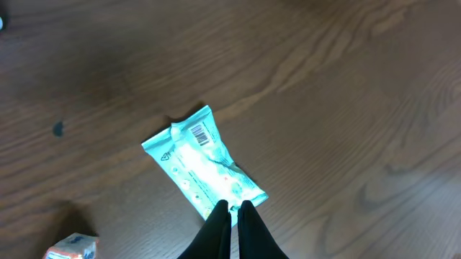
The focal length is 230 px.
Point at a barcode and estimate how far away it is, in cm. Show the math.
Position in the image: (197, 130)
Opposite edges: (195, 126), (204, 144)
Span in pixels = sqrt((204 - 195)^2 + (144 - 126)^2) = 20 px
Real span: about 2.3 cm
Depth = focal length * real span / span in pixels = 230 * 2.3 / 20 = 26.4 cm
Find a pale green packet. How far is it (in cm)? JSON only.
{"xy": [186, 148], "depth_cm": 25.3}
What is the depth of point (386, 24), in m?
0.416
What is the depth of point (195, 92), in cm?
29.1
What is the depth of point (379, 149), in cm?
35.8
